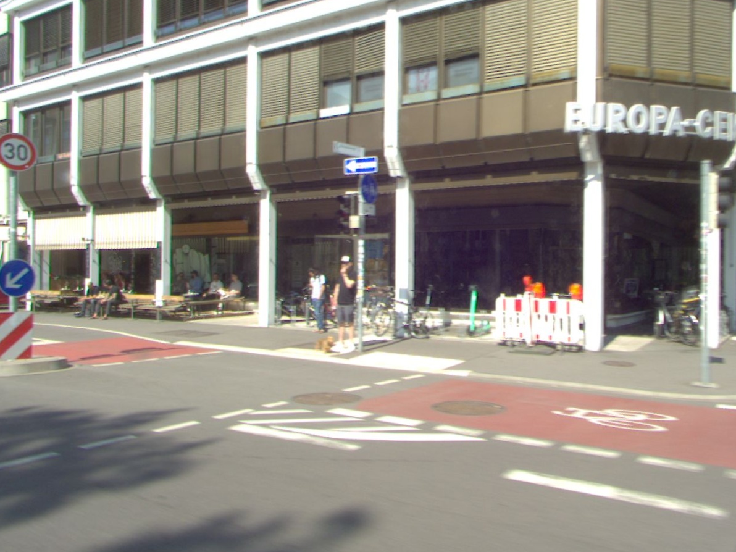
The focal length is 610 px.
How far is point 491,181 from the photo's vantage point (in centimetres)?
1322

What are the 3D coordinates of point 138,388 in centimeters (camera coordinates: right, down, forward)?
(-303, 145, 859)

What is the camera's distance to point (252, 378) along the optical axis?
9.61m

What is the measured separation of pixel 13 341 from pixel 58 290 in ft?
47.3

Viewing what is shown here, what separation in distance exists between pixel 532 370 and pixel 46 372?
26.0ft

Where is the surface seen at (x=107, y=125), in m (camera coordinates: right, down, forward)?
(-8.61, -4.87, 21.54)

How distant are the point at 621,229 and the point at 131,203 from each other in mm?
16210

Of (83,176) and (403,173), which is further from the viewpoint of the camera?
(83,176)

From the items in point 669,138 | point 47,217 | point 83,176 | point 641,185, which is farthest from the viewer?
point 47,217

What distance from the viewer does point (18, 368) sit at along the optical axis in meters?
10.3

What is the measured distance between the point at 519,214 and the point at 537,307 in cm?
414

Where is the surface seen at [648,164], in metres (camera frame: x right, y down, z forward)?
(5.85, -2.24, 12.00)

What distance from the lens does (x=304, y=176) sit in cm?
1617

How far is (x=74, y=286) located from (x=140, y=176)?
27.9 feet

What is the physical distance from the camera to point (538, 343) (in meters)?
12.2

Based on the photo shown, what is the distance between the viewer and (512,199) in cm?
1570

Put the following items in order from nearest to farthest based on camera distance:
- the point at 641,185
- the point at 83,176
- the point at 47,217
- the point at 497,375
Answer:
the point at 497,375 < the point at 641,185 < the point at 83,176 < the point at 47,217

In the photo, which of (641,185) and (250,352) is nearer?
(250,352)

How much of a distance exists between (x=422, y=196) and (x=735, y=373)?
9.75 m

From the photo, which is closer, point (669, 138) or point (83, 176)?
point (669, 138)

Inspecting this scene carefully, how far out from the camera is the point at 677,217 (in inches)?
840

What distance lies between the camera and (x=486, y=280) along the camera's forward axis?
18.4 metres

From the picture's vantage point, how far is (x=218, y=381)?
9.20 meters
